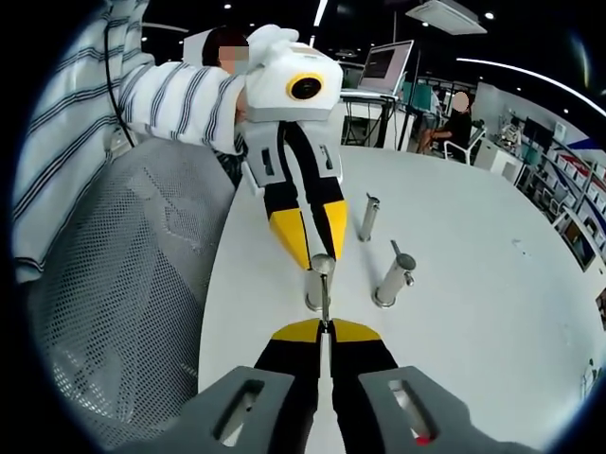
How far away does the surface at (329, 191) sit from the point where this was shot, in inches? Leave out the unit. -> 6
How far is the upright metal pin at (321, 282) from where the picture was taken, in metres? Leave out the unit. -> 0.15
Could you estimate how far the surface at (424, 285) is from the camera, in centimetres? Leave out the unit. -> 21
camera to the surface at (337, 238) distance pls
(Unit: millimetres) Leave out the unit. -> 156
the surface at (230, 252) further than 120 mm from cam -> Yes
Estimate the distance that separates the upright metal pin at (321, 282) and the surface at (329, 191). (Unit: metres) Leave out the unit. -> 0.07
